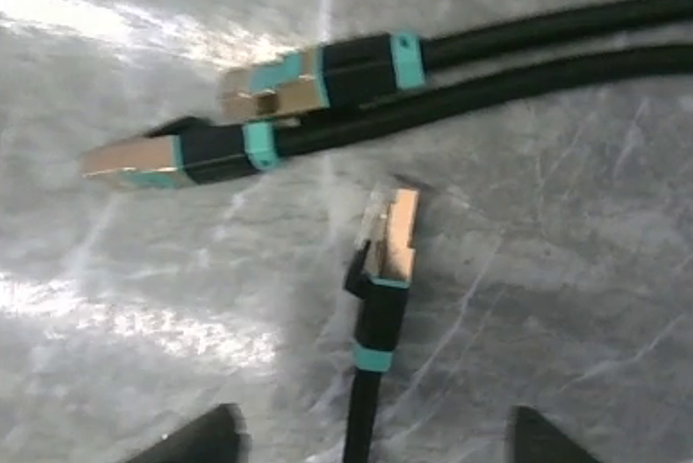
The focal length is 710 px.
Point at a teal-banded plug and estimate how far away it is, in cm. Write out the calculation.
Position in the image: (355, 71)
Edge pixels: (219, 97), (421, 59)
Size in the image = √((421 - 219)² + (97 - 59)²) = 206 px
Actual size ≈ 4.5 cm
Distance from the camera = focal length · actual size / size in the image = 710 · 4.5 / 206 = 15.5 cm
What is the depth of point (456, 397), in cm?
18.0
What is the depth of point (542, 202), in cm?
16.4
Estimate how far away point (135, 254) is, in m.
0.173
